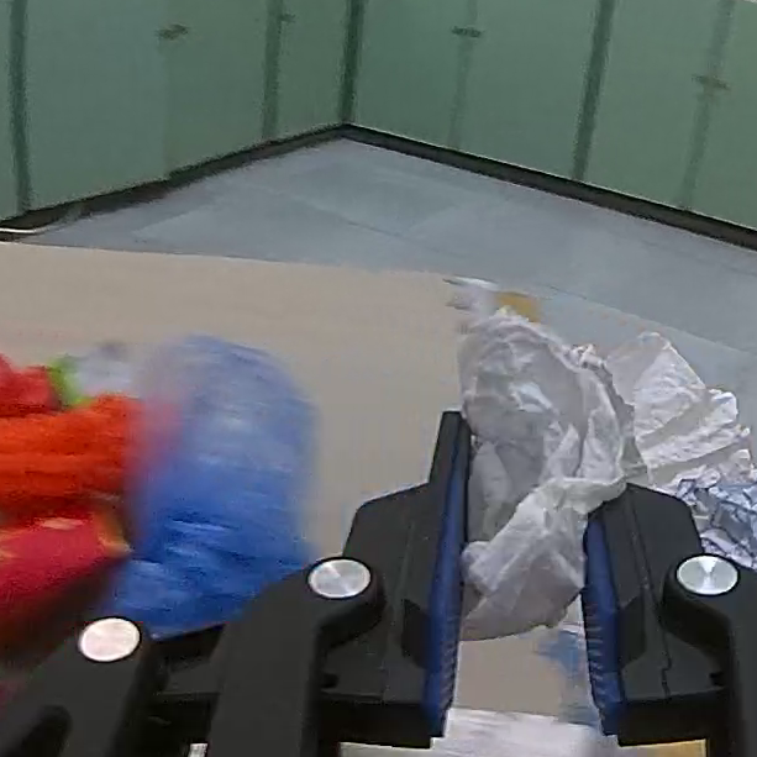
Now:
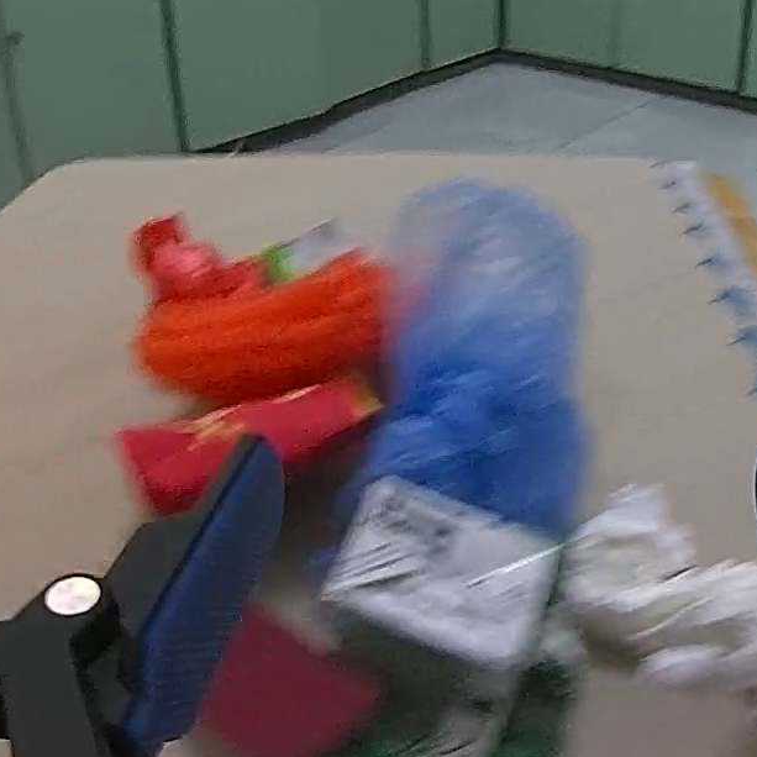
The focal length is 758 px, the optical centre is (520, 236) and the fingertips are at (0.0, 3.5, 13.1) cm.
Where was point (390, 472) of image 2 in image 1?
[131, 610]
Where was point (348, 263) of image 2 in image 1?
[110, 403]
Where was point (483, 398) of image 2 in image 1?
[216, 546]
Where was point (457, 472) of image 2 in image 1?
[193, 613]
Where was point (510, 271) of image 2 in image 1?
[247, 426]
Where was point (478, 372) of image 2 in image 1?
[212, 521]
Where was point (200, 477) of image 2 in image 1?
out of view
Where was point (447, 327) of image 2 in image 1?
[187, 476]
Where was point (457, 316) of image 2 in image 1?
[197, 466]
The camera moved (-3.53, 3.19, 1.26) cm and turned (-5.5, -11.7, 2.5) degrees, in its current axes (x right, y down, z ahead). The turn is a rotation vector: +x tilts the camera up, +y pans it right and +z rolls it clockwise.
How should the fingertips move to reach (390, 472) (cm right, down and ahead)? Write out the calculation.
Match in image 1: (131, 610)
Lens distortion: too large to triangulate
Depth by eye ≈ 20.9 cm
Right of the camera ≈ -3.7 cm
Down from the camera ≈ 6.8 cm
Offset = (right, down, depth) − fingertips = (-3.7, 6.8, 20.9) − (0.0, 3.5, 13.1) = (-3.7, 3.3, 7.8) cm
Is that point where the fingertips would close? no
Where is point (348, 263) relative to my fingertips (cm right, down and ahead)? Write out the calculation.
Match in image 1: (110, 403)
Lens distortion: too large to triangulate
Depth by eye ≈ 26.1 cm
Right of the camera = (x − centre x) × depth ÷ focal length = (348 − 520) × 26.1 ÷ 758 = -5.9 cm
Down from the camera = (y − centre y) × depth ÷ focal length = (263 − 236) × 26.1 ÷ 758 = 0.9 cm
Offset = (right, down, depth) − fingertips = (-5.9, 0.9, 26.1) − (0.0, 3.5, 13.1) = (-5.9, -2.6, 13.0) cm
Is that point where the fingertips would close? no
